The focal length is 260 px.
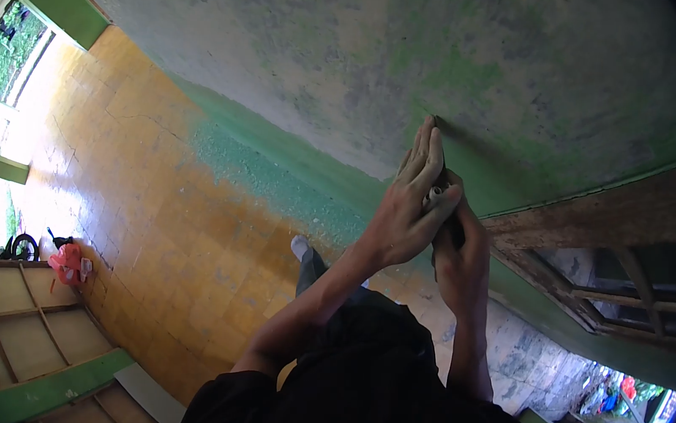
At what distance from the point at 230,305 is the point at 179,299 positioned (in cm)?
39.0

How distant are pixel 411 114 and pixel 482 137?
0.096 m

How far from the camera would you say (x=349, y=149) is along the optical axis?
1.869 feet

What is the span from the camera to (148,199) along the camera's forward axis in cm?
145.6

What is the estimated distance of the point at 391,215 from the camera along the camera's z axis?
273 mm

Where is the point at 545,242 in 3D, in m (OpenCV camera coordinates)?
(0.379, 0.057, 0.360)

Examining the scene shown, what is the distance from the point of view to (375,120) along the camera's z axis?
14.87 inches

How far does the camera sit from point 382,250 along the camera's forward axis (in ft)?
0.906

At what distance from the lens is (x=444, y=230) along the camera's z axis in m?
0.260

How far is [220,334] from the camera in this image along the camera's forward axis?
1.401 meters

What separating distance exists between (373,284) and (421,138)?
46.34 inches

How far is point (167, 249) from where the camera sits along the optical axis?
1.456 metres

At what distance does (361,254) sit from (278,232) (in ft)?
4.095

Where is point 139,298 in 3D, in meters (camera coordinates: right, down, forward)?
(-1.425, 0.633, 1.388)

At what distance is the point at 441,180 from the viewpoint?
270 mm

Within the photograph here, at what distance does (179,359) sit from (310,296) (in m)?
1.723

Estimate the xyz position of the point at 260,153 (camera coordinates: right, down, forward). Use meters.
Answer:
(-0.485, -0.360, 1.542)

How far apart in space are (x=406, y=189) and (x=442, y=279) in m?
0.100
